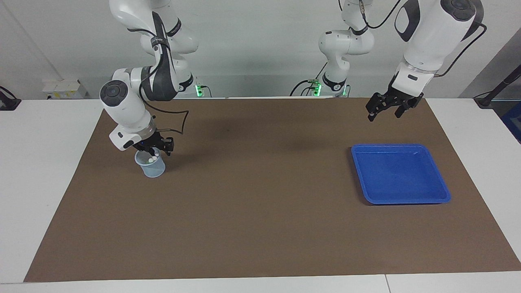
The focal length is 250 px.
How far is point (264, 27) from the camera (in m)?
1.603
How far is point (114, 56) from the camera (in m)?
1.714
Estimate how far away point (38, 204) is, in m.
0.904
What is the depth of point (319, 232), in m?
0.870
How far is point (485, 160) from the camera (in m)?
1.067
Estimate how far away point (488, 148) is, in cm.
110.4
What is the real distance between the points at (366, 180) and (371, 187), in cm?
3.3
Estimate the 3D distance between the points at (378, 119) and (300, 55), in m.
0.840
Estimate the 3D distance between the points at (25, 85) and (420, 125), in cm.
262.2
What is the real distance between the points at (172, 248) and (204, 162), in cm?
33.8
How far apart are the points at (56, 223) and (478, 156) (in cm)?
168.2
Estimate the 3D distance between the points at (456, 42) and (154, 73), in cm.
71.5
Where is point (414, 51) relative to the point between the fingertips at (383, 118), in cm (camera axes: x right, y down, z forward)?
-3.0, -12.9, -20.4
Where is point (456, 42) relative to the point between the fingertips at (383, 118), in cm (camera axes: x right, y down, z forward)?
2.7, -12.8, -25.5
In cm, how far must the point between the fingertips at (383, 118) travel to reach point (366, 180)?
30.8
